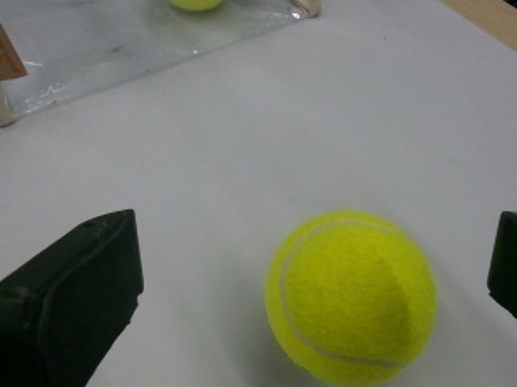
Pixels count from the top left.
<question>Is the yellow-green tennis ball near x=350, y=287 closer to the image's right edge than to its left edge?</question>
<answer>yes</answer>
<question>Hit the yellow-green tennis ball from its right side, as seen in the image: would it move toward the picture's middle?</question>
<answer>yes</answer>
